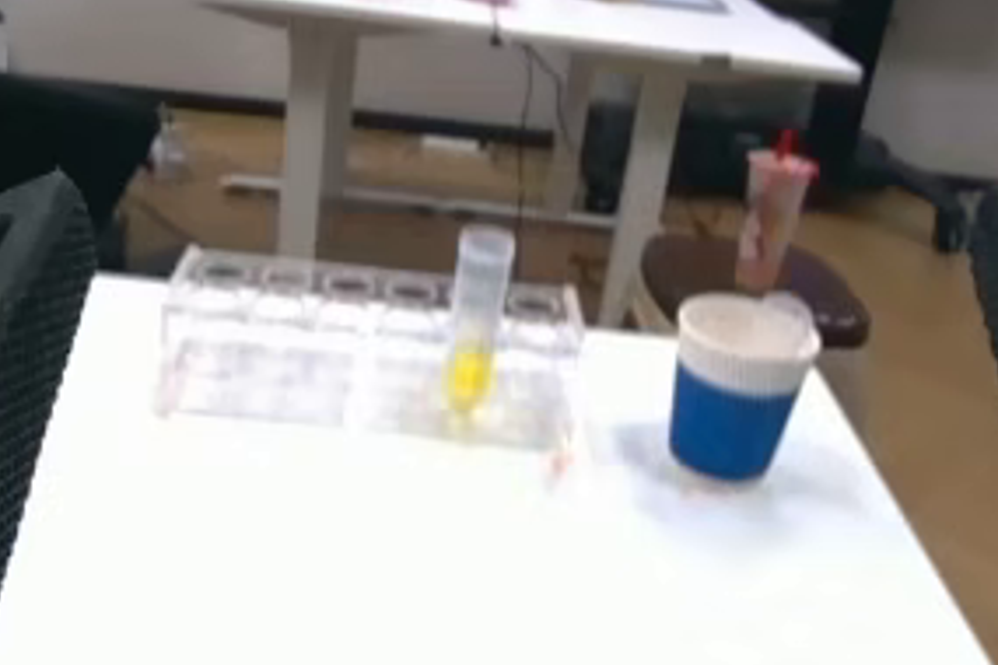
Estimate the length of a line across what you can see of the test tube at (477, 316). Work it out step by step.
Actual span: about 10.8 cm
Edge pixels: (464, 412), (490, 229)
Span in the image = sqrt((490 - 464)^2 + (412 - 229)^2) = 185 px
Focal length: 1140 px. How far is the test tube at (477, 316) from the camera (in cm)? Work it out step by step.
Distance = focal length * actual span / span in the image = 1140 * 10.8 / 185 = 66.6 cm
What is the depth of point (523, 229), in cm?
296.8
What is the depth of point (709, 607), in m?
0.552
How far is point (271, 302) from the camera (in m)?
0.650
